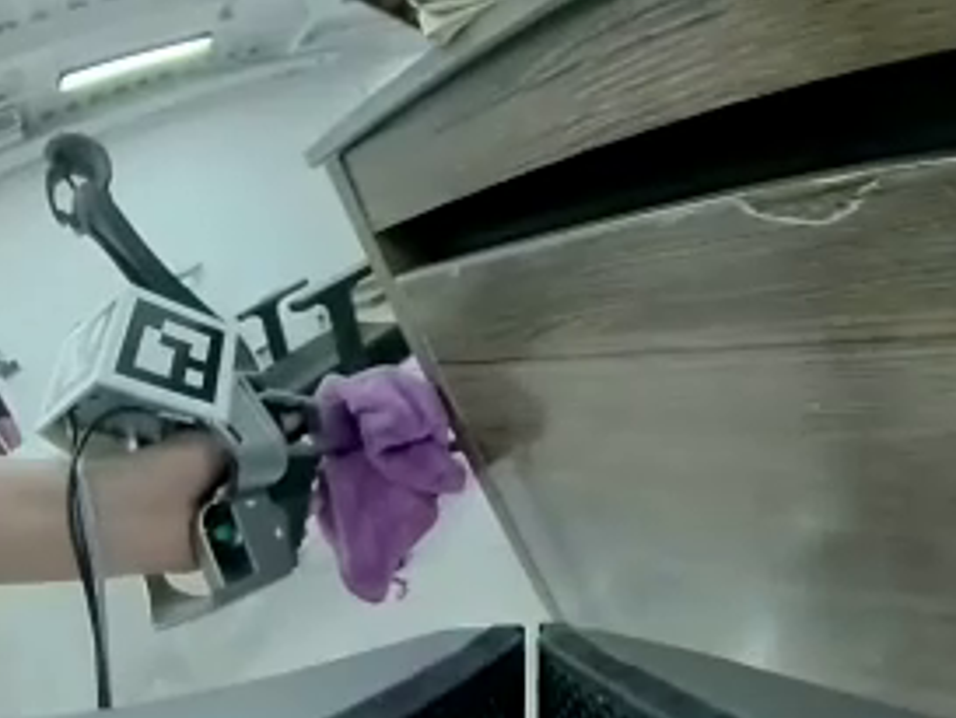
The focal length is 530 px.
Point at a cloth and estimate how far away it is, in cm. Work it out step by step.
Pixel: (379, 467)
Edges: (342, 375), (415, 545)
Apparent size = √((415 - 342)² + (545 - 375)²) = 185 px
Actual size ≈ 13.0 cm
Distance = focal length · actual size / apparent size = 530 · 13.0 / 185 = 37.2 cm
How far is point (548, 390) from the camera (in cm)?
29.0
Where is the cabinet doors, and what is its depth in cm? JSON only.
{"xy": [873, 422], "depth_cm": 18.2}
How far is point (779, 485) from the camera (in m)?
0.23
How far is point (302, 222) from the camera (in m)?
4.68
